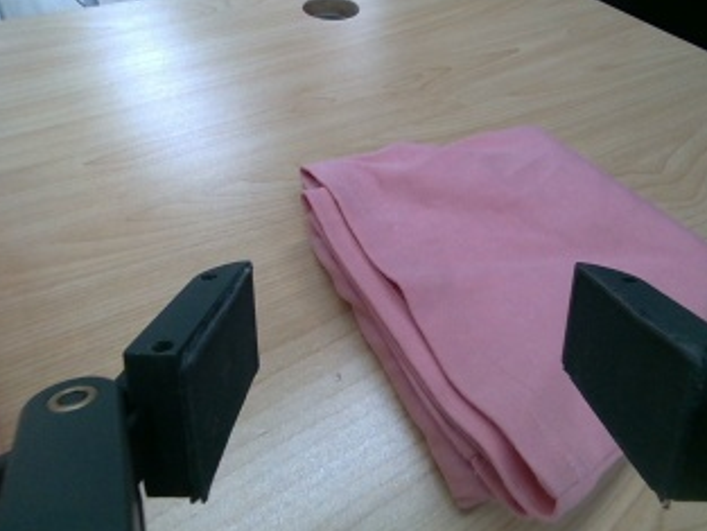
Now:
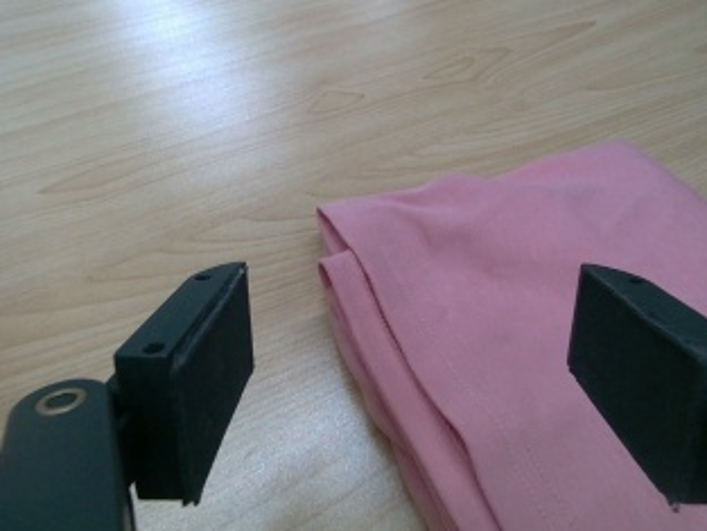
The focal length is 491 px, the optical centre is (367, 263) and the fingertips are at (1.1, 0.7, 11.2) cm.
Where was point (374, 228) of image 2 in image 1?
[344, 177]
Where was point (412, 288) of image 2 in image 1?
[377, 220]
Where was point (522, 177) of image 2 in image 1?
[455, 148]
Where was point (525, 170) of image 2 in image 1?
[457, 144]
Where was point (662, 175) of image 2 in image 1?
[564, 149]
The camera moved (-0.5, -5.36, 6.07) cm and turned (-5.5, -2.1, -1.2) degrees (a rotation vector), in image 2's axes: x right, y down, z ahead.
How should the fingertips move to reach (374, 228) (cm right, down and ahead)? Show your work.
Match in image 1: (344, 177)
Lens distortion: small
With the camera's turn undone = (344, 177) rotated by (5.5, 2.1, 1.2) degrees = (364, 127)
Shift in y = 127 - 228 = -101 px
Pixels from centre = 127 - 263 = -136 px
Depth = (focal length * move down - pixels from centre * move ahead) / shift = (491 * (-5.36) - (-136) * 6.07) / (-101) = (-2631.76 - (-825.52)) / (-101) = -1806.24 / (-101) = 17.9 cm
Right of the camera = (x - centre x) * depth / focal length = (374 - 367) * 17.9 / 491 = 0.3 cm
Down from the camera = (y - centre y) * depth / focal length = (228 - 263) * 17.9 / 491 = -1.3 cm
Offset = (right, down, depth) - fingertips = (0.3, -1.3, 17.9) - (1.1, 0.7, 11.2) = (-0.8, -2.0, 6.7) cm
Between the fingers? no
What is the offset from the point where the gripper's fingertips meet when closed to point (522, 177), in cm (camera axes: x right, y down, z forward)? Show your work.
Match in image 1: (455, 148)
Lens distortion: small
With the camera's turn undone = (455, 148) rotated by (5.5, 2.1, 1.2) degrees = (479, 98)
Shift in y = 98 - 177 = -79 px
Pixels from centre = 98 - 263 = -165 px
Depth = (focal length * move down - pixels from centre * move ahead) / shift = (491 * (-5.36) - (-165) * 6.07) / (-79) = (-2631.76 - (-1001.55)) / (-79) = -1630.21 / (-79) = 20.6 cm
Right of the camera = (x - centre x) * depth / focal length = (522 - 367) * 20.6 / 491 = 6.5 cm
Down from the camera = (y - centre y) * depth / focal length = (177 - 263) * 20.6 / 491 = -3.6 cm
Offset = (right, down, depth) - fingertips = (6.5, -3.6, 20.6) - (1.1, 0.7, 11.2) = (5.4, -4.3, 9.4) cm
Between the fingers? no
